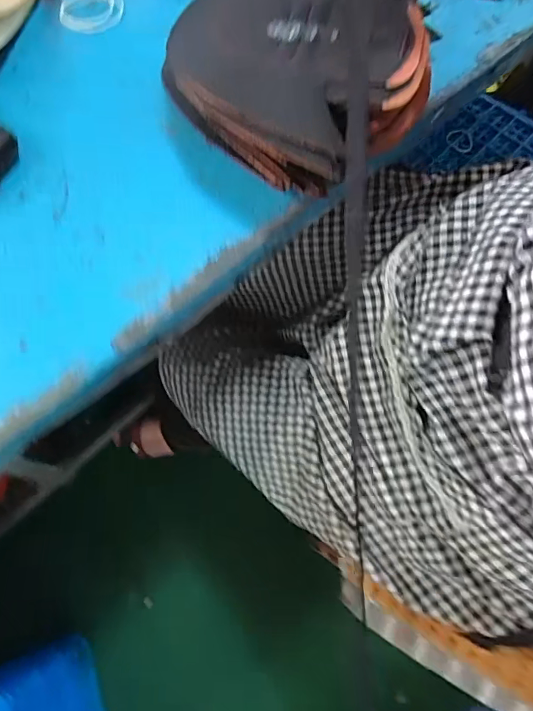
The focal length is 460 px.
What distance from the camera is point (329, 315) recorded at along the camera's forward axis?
485mm

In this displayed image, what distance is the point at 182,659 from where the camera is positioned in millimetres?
941

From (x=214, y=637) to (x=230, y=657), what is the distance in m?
0.043

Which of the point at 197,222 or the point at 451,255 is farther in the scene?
the point at 451,255

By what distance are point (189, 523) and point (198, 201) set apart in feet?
2.678

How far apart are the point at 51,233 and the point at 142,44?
215 mm

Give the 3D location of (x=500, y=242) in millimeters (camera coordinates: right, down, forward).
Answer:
(153, -77, 320)

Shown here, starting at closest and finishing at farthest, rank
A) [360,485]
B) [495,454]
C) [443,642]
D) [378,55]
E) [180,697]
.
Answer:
[378,55], [495,454], [360,485], [443,642], [180,697]

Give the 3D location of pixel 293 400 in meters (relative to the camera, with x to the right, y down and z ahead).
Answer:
(0.025, 0.043, 0.491)

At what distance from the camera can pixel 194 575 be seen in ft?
3.251

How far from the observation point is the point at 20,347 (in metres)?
0.301

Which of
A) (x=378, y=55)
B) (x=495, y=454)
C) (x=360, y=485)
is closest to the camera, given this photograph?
(x=378, y=55)

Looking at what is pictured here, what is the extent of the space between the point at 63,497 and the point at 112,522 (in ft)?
0.369

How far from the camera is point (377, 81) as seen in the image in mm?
291

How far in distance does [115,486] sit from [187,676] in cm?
36.4

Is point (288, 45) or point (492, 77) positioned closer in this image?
point (288, 45)

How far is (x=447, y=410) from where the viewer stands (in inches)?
13.88

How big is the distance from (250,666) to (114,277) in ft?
2.872

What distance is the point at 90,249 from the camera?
1.091 ft

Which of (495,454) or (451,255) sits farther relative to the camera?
(451,255)

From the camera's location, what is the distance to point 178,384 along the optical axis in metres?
0.545

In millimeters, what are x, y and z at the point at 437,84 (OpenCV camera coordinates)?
(142, -228, 381)

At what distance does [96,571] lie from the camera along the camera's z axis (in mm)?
968
